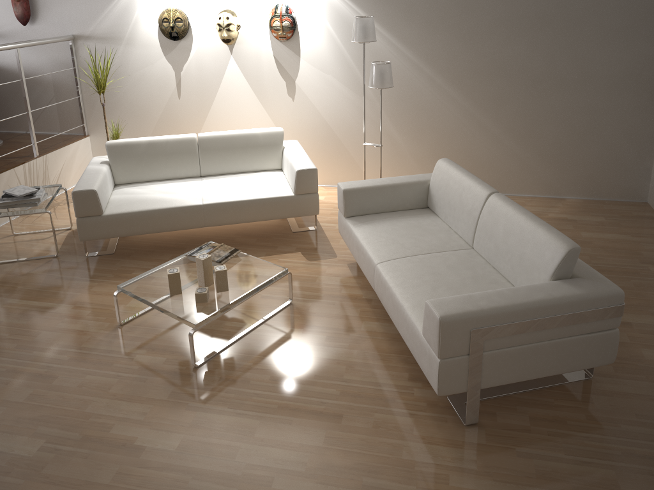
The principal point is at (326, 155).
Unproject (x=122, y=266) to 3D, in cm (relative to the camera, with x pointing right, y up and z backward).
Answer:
(-148, -80, -405)

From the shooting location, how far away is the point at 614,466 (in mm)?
2278

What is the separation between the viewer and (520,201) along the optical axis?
5036mm

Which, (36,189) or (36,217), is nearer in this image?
(36,189)

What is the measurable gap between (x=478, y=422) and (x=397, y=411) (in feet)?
1.19

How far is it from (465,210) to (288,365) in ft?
4.52

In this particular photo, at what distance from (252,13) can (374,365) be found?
11.4 feet

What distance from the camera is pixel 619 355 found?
9.67 feet

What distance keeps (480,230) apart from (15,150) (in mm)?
4088

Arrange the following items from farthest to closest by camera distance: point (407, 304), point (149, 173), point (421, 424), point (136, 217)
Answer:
point (149, 173) → point (136, 217) → point (407, 304) → point (421, 424)

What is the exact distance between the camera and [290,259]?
4.08 meters

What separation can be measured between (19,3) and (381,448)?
5.39 m

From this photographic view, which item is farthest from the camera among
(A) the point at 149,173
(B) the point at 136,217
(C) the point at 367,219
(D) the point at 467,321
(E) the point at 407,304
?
(A) the point at 149,173

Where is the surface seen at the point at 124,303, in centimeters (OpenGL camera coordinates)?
(-129, -94, -357)

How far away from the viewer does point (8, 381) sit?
9.43ft

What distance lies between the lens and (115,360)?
3.01m

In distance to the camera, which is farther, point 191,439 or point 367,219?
point 367,219

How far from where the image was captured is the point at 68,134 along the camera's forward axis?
600cm

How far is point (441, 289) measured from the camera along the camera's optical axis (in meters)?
2.87

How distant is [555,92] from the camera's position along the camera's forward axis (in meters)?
4.85

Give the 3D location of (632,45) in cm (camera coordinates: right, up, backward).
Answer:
(253, 91, -462)

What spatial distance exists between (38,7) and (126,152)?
2.24 m

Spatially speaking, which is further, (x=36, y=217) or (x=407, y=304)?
(x=36, y=217)
